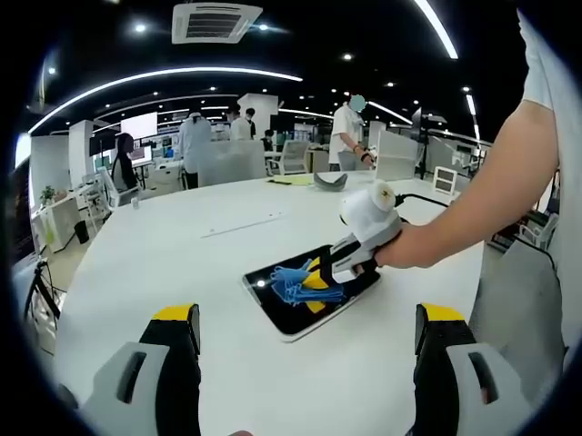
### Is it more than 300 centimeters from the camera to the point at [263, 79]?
Yes

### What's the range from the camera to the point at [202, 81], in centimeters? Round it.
360 centimeters

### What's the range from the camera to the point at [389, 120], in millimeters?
4943 millimeters

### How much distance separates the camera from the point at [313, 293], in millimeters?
301 millimeters

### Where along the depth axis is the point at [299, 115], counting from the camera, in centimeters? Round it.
541 centimeters

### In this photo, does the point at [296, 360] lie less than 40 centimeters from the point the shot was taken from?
Yes

